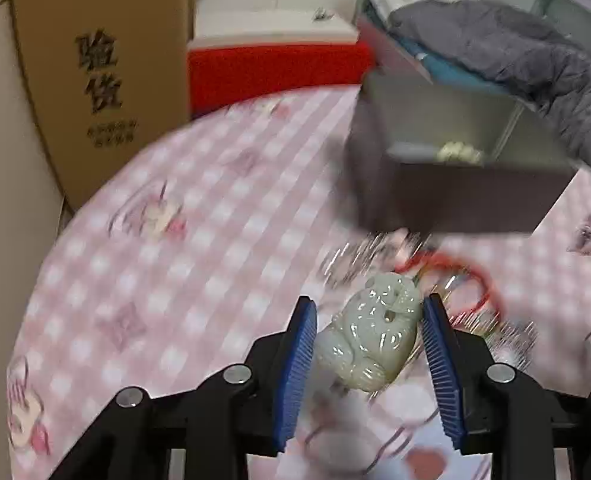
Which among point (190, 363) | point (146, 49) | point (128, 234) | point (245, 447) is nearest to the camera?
point (245, 447)

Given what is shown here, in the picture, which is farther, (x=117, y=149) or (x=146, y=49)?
(x=117, y=149)

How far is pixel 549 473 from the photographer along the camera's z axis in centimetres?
4.2

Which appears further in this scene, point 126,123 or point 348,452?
point 126,123

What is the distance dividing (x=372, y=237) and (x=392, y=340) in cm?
11.6

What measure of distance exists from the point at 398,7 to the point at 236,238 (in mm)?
1430

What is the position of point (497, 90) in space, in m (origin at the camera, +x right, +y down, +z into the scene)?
(0.651, -0.496, 1.002)

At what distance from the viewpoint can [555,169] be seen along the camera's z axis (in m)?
0.183

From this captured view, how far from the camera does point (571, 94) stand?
81.0 centimetres

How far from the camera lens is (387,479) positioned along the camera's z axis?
0.139 meters

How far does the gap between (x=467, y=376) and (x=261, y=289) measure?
137 mm

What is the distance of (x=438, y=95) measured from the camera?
0.242 meters

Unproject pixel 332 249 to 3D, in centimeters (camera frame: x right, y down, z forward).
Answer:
(2.2, 0.6, 22.0)

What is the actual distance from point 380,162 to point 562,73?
1113 millimetres

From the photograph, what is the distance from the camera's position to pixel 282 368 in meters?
0.088

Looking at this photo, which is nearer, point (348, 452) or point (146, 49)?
point (348, 452)

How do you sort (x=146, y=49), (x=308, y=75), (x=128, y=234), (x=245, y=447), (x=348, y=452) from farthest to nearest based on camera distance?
(x=308, y=75)
(x=146, y=49)
(x=128, y=234)
(x=348, y=452)
(x=245, y=447)

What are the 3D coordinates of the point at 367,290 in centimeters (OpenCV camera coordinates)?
(2.6, 1.8, 13.0)

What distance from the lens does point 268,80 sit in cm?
127.3

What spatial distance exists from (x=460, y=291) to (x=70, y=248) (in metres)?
0.245

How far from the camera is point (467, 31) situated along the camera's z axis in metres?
1.112

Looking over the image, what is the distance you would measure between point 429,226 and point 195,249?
146mm

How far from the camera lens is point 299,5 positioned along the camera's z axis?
1.372m
